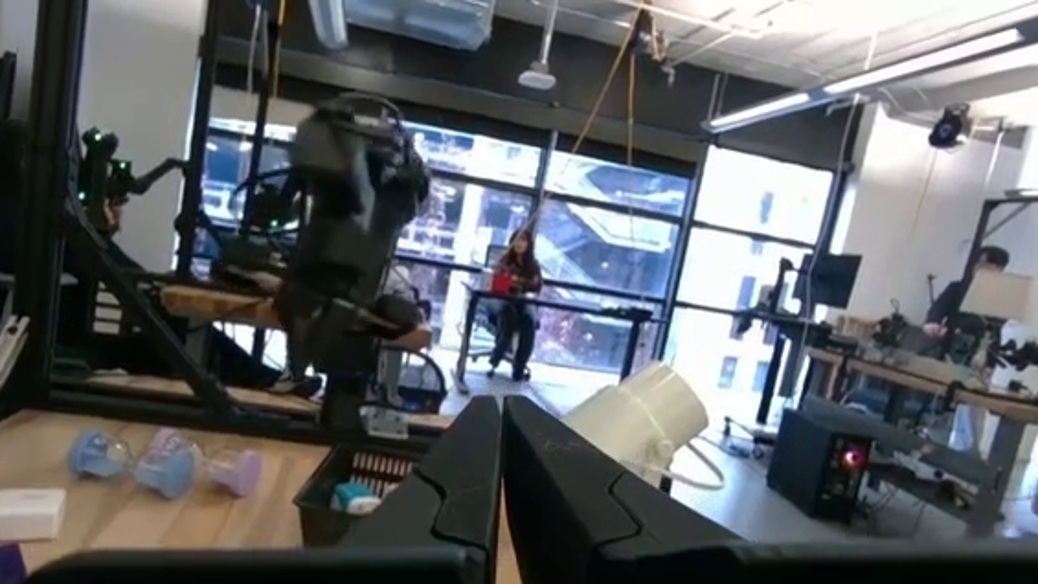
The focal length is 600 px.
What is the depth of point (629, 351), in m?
4.589
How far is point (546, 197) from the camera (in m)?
4.513
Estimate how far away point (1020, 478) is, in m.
2.566
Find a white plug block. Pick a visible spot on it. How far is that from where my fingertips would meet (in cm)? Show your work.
Where the fingertips would meet: at (511, 425), depth ≈ 10.9 cm
White plug block: at (26, 511), depth ≈ 43.8 cm
Ahead = object depth - fingertip depth = 43.8 - 10.9 = 32.9 cm
Right of the fingertips ≈ -32.9 cm
Down from the fingertips ≈ 12.2 cm
Total distance = sqrt(ahead^2 + right^2 + down^2) = sqrt(32.9^2 + (-32.9)^2 + 12.2^2) = 48.1 cm
